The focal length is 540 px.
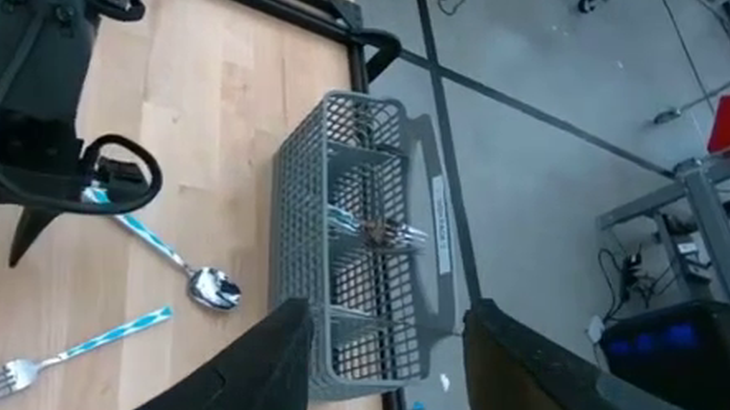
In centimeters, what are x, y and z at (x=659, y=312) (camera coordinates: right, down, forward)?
(120.5, 44.0, 221.3)

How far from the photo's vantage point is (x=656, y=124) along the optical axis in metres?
3.875

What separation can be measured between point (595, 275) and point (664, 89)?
2388mm

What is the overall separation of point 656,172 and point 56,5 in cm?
393.3

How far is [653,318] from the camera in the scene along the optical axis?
2.223 metres

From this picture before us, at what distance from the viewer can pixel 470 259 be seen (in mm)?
2115

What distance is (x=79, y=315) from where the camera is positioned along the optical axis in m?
0.466

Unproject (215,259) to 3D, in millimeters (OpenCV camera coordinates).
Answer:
(-164, 59, 570)

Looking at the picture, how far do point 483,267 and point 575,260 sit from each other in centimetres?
66.4

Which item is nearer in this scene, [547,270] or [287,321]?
[287,321]

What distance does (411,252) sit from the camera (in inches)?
20.73

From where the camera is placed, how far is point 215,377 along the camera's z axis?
0.067m

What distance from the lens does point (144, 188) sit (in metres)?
0.404

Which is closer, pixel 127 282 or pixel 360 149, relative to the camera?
pixel 127 282

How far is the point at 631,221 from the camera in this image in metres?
2.968

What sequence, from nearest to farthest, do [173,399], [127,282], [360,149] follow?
[173,399]
[127,282]
[360,149]

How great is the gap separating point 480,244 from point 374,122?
5.412ft
